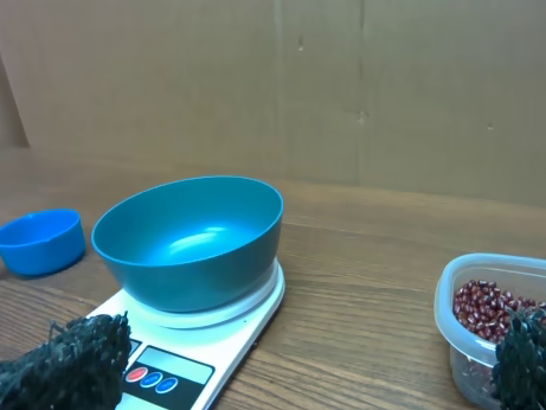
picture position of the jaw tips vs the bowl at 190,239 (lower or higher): Lower.
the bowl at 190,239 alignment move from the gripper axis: Left 143 millimetres, down 148 millimetres.
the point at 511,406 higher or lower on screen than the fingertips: Lower.
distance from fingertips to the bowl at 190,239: 356 millimetres.
